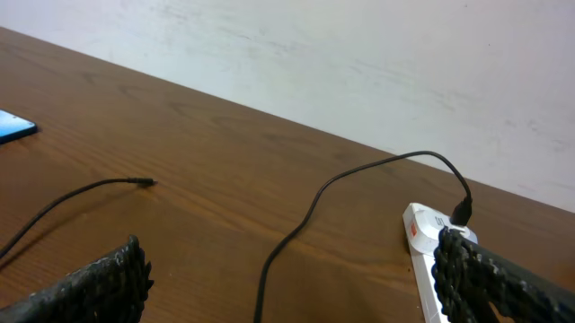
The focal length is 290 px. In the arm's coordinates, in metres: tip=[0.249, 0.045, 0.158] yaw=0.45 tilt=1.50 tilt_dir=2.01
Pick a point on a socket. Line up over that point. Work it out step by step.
Socket: at (421, 244)
Where the gripper would land: below the picture
Gap right in the picture ≈ 0.188 m
Gap up in the picture ≈ 0.179 m
Picture right, in the arm's axes = (cos(yaw), sin(yaw)) = (cos(0.45), sin(0.45)) = (0.900, 0.435)
Picture up, in the arm's axes = (-sin(yaw), cos(yaw)) = (-0.435, 0.900)
Move = gap right * picture right + gap up * picture up = 0.188 * (0.900, 0.435) + 0.179 * (-0.435, 0.900) = (0.091, 0.243) m
Goal = tip + move = (0.249, 0.045) + (0.091, 0.243) = (0.340, 0.288) m
Distance to move = sqrt(0.091^2 + 0.243^2) = 0.259 m
Lined up to begin with (within 0.02 m)? 0.259 >= 0.02, so no
